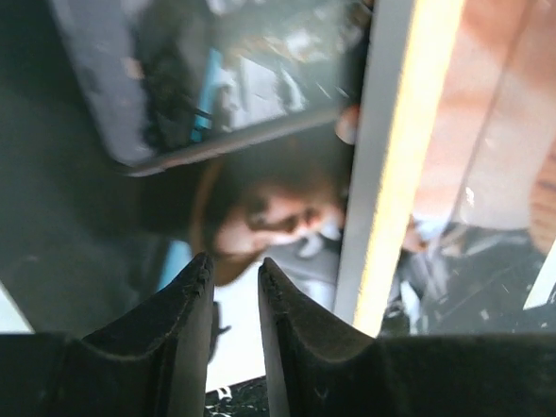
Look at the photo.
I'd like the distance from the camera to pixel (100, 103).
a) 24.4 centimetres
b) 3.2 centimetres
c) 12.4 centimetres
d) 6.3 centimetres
c) 12.4 centimetres
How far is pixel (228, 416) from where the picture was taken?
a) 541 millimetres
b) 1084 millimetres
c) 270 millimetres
c) 270 millimetres
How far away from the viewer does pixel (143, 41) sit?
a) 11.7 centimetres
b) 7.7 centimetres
a) 11.7 centimetres
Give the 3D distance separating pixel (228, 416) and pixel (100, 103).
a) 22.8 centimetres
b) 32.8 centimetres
a) 22.8 centimetres
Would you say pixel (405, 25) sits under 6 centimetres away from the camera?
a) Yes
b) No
b) No
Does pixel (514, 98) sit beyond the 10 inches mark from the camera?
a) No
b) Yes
a) No
